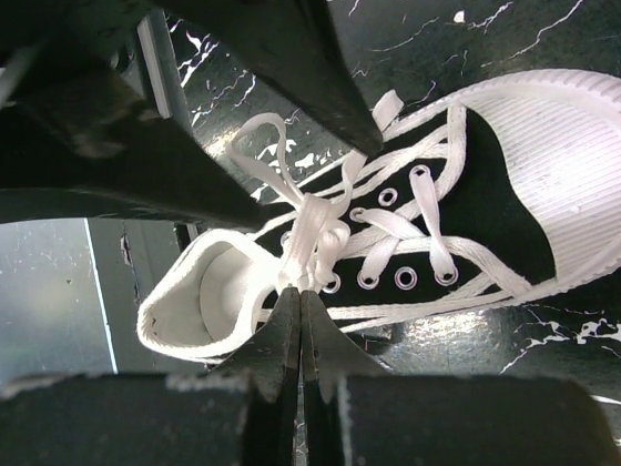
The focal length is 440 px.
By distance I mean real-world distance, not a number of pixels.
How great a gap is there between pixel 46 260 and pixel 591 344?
49.9cm

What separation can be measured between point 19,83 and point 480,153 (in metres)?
0.15

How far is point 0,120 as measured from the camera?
0.10 meters

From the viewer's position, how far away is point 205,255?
0.22 metres

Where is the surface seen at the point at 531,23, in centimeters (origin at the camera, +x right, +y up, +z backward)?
(9.8, 9.3, -19.3)

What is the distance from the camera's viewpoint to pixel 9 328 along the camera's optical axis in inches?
20.94

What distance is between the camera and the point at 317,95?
0.11 metres

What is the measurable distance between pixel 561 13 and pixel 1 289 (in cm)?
64.0

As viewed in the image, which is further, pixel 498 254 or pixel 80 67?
pixel 498 254

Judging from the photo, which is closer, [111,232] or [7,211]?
[7,211]

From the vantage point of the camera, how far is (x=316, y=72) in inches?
4.18

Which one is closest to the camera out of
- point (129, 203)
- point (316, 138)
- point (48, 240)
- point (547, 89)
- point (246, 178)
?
point (129, 203)

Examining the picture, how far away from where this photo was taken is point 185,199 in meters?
0.14

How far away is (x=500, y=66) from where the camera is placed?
7.91 inches

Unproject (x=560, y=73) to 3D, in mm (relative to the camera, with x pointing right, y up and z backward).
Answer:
(90, 57, -158)

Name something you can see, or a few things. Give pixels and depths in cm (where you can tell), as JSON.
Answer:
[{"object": "black marbled worktop", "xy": [479, 16], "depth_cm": 20.6}, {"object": "shoe", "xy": [573, 165], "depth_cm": 14.7}, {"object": "white laces", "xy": [307, 237]}]

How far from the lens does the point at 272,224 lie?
0.19 m

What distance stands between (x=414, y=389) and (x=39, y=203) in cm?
10.7
